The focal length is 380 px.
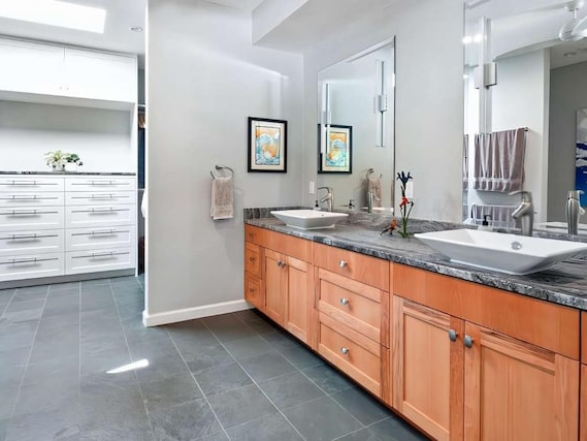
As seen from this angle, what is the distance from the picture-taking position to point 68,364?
7.61ft

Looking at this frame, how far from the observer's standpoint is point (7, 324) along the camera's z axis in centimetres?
294

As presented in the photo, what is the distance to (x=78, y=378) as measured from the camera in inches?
84.7

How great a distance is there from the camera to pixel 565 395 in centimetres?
110

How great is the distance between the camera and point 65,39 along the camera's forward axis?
387 cm

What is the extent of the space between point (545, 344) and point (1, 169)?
17.0 feet

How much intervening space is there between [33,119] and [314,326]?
412cm

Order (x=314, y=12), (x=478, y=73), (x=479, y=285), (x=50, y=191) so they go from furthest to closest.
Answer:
(x=50, y=191)
(x=314, y=12)
(x=478, y=73)
(x=479, y=285)

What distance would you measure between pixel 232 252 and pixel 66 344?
1.39 metres

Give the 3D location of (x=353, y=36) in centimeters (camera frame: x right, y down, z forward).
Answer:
(45, -138, 286)

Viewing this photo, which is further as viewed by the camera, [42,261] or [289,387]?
[42,261]

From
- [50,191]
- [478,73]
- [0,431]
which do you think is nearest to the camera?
[0,431]

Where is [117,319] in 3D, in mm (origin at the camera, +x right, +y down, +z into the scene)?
(-1456, 817, 3097)

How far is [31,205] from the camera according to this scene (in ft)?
12.9

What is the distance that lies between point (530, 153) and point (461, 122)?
0.43 metres

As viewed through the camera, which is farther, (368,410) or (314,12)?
(314,12)

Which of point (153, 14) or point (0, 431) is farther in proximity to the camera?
point (153, 14)

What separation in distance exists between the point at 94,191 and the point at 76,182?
7.8 inches

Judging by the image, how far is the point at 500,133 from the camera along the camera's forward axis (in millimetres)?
1940

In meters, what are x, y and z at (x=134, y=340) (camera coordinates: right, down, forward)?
(-1.14, 0.86, 2.69)

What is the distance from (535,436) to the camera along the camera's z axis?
1.19 m

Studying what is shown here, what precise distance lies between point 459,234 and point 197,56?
7.93 ft

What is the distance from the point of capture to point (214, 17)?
3.09 meters
